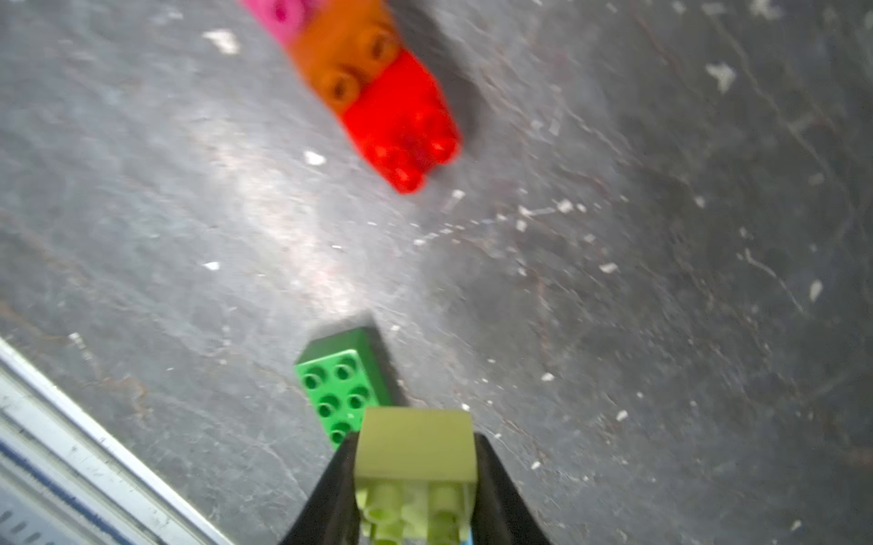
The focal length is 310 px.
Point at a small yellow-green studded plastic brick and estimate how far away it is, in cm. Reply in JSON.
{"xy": [416, 475], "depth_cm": 7.7}
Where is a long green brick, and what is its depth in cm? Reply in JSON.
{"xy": [338, 368], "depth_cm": 13.9}
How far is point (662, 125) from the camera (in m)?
0.126
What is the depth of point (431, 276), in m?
0.149
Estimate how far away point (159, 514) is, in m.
0.204
